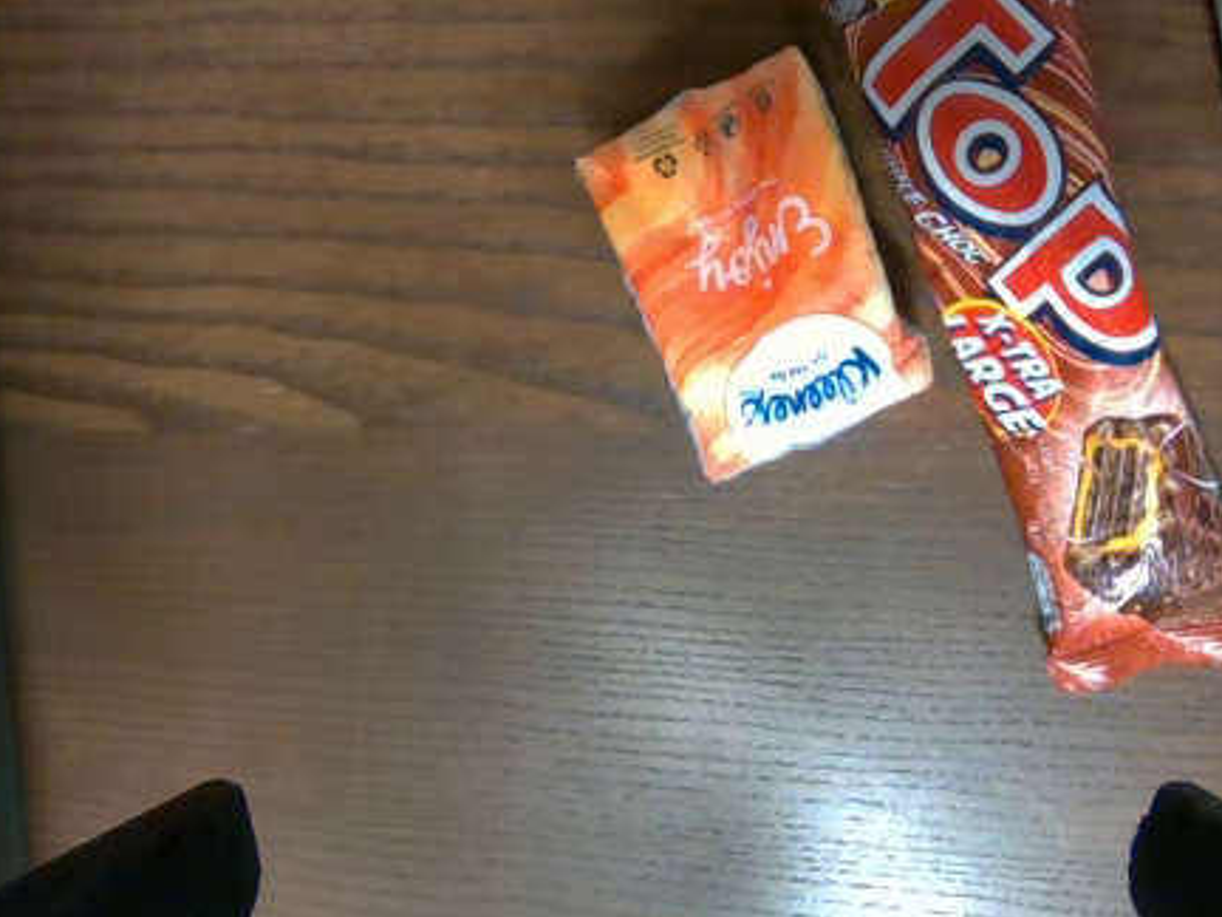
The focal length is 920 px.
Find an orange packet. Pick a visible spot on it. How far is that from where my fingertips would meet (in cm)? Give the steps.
Where the fingertips would meet: pixel (681, 833), depth ~ 9.5 cm
Orange packet: pixel (725, 193), depth ~ 18.3 cm
Ahead = object depth - fingertip depth = 18.3 - 9.5 = 8.8 cm
Right of the fingertips ~ 0.8 cm
Down from the fingertips ~ -9.6 cm
Straight-line distance = sqrt(ahead**2 + right**2 + down**2) = sqrt(8.8**2 + 0.8**2 + (-9.6)**2) = 13.0 cm
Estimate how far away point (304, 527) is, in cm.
24.0
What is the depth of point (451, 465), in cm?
23.1
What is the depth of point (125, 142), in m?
0.23
